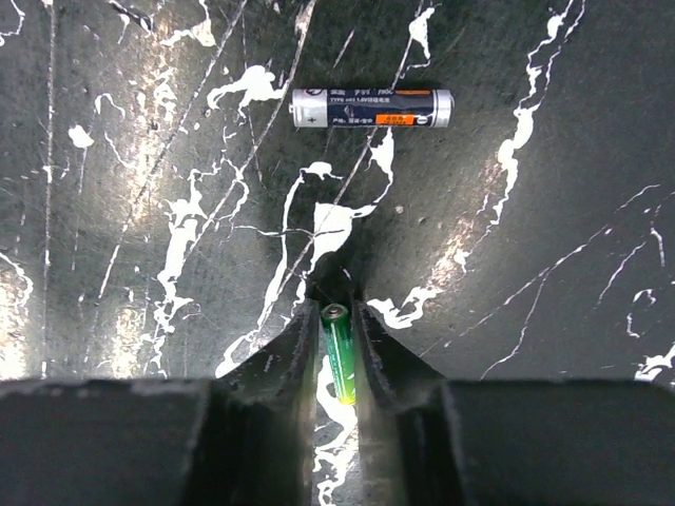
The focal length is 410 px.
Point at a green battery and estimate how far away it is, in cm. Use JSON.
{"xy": [333, 315], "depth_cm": 14.7}
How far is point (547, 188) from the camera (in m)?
0.13
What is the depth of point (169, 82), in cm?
11.5
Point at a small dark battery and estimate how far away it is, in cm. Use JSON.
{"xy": [314, 108], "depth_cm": 11.0}
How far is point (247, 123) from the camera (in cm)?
12.0
